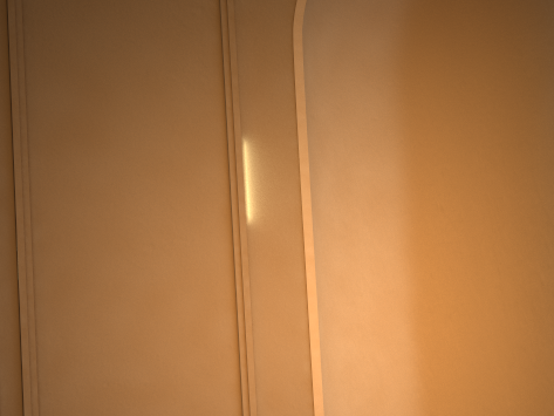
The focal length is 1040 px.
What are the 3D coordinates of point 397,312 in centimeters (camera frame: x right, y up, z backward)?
(44, -37, -373)

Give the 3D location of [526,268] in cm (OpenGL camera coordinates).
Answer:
(89, -21, -365)

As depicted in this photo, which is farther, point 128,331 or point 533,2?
point 533,2

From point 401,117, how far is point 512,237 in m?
0.61

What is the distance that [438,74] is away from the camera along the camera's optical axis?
12.9ft

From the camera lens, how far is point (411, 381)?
12.1 feet

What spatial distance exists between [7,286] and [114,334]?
34 centimetres

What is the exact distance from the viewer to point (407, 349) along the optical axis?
3.71 m

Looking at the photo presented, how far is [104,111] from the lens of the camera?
3.32m

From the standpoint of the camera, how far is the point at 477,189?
3.80m

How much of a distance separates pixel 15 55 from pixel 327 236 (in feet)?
3.76

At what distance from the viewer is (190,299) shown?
3.25 m

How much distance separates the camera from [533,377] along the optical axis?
11.7 feet

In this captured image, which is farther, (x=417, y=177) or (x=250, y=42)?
(x=417, y=177)

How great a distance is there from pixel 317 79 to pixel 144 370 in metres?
1.20

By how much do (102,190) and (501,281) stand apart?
145cm

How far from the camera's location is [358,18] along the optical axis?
3.85 metres

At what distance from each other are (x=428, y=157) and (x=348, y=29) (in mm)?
540

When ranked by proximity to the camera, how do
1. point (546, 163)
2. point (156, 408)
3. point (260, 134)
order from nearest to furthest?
1. point (156, 408)
2. point (260, 134)
3. point (546, 163)

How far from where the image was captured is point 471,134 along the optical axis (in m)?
3.85

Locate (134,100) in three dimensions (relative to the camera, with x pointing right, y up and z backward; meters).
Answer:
(-0.44, 0.33, -3.35)

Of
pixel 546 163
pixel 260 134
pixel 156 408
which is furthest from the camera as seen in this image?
pixel 546 163
